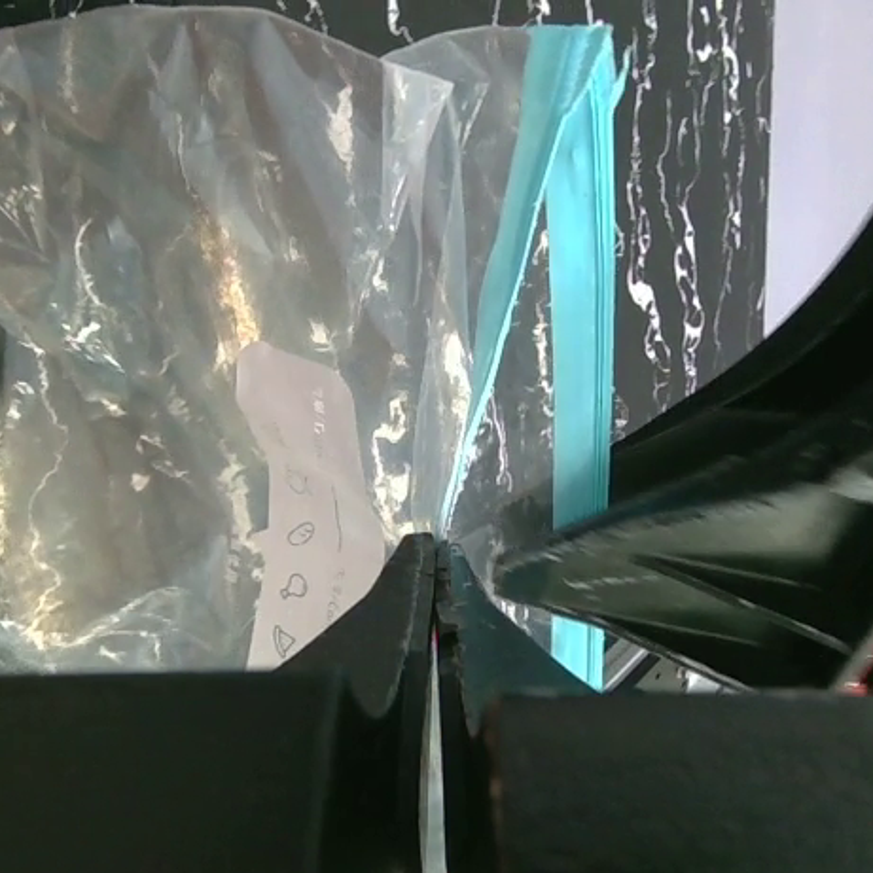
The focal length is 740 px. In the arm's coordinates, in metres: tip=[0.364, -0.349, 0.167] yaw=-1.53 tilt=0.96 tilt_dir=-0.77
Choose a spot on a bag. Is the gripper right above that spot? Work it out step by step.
Bag: pixel (302, 320)
Spot straight below the gripper: (120, 432)
Offset right in the image ≈ 0.072 m
Offset up in the image ≈ 0.035 m
Image right, in the arm's axes = (cos(yaw), sin(yaw)) = (cos(-1.53), sin(-1.53)) = (0.041, -0.999)
Image up, in the arm's axes = (-sin(yaw), cos(yaw)) = (0.999, 0.041)
Move = offset right × image right + offset up × image up = 0.072 × (0.041, -0.999) + 0.035 × (0.999, 0.041) = (0.038, -0.070) m
Target = tip + move = (0.364, -0.349) + (0.038, -0.070) = (0.402, -0.419) m
Length of the move = √(0.038² + (-0.070)²) = 0.080 m
Lined up (within 0.02 m)? 0.080 ≥ 0.02, so no
